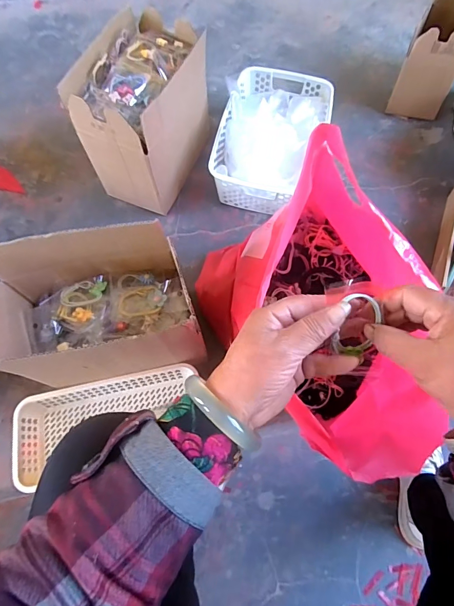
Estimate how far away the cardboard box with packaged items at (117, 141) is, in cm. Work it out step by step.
Edges: (151, 7), (152, 212)
True span: about 36.8 cm
Span in pixels = sqrt((152 - 151)^2 + (212 - 7)^2) = 205 px
Focal length: about 380 px
Distance from the camera = focal length * true span / span in pixels = 380 * 36.8 / 205 = 68.2 cm
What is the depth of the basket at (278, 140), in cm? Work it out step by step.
Edges: (292, 71), (247, 211)
True span: about 28.6 cm
Span in pixels = sqrt((292 - 247)^2 + (211 - 71)^2) = 147 px
Distance from the camera = focal length * true span / span in pixels = 380 * 28.6 / 147 = 73.9 cm
